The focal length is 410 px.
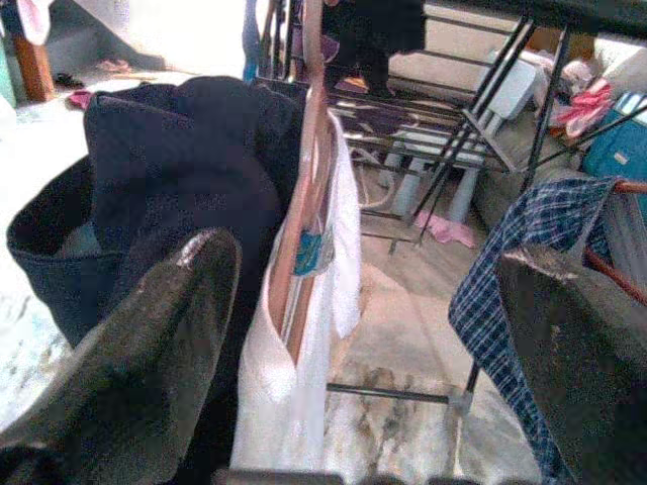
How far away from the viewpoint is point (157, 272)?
0.244 feet

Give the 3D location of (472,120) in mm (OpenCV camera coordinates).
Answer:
(395, -307, 1096)

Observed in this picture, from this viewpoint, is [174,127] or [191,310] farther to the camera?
[174,127]

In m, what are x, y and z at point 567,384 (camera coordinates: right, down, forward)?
(0.044, 0.027, 0.074)

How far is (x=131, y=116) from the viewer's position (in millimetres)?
157

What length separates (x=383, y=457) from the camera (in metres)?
0.85

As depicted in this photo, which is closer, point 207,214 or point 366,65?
point 207,214

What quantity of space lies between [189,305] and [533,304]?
0.07 meters

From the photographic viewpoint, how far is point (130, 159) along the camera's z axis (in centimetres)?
15.9

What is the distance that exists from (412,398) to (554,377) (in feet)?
3.11

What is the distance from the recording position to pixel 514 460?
34.57 inches

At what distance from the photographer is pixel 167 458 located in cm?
6.9

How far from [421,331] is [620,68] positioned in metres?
0.83

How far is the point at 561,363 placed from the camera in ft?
0.25

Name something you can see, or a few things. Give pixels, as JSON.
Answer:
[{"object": "white garment", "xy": [294, 405]}, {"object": "wooden hanger", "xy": [301, 182]}]

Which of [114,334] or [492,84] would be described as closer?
[114,334]

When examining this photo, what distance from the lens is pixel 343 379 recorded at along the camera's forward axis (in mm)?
970

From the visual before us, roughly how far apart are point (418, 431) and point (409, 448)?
4.3cm
